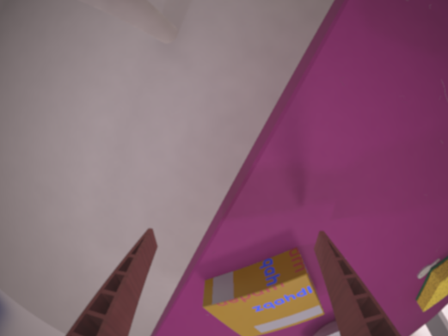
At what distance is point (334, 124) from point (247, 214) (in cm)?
8.9

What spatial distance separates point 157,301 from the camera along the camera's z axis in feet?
4.985

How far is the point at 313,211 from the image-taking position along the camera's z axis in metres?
0.152

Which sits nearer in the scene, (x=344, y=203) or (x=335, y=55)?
(x=335, y=55)

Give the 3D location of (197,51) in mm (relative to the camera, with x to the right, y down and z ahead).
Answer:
(-119, -514, 840)

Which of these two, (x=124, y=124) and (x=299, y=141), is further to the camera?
(x=124, y=124)

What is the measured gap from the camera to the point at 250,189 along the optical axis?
0.146 meters

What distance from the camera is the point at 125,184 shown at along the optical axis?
1.093 m

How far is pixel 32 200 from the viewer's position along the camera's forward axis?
3.829 ft

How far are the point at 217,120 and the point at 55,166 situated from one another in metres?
1.060

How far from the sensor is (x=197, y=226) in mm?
1186

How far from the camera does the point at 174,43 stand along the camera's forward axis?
827 mm

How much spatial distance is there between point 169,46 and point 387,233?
3.264ft

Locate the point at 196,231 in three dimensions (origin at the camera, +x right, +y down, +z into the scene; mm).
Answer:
(-164, 369, 1201)

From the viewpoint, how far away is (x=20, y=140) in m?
0.992

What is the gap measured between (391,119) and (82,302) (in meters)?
2.745

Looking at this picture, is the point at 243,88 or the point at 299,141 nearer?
the point at 299,141
